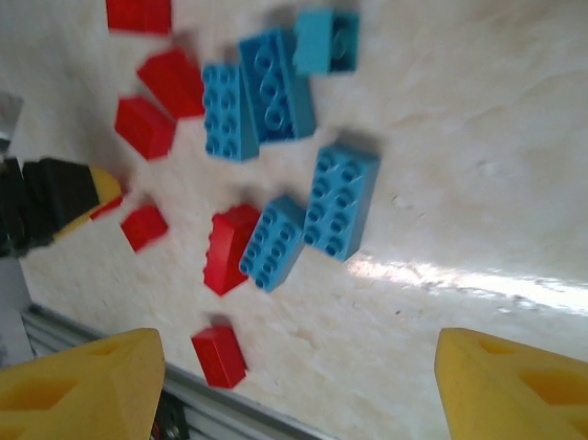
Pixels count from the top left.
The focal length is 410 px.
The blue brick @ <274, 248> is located 18.2 cm from the end effector's fingertips.
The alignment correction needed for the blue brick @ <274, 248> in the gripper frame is 1.5 cm left and 8.0 cm down.
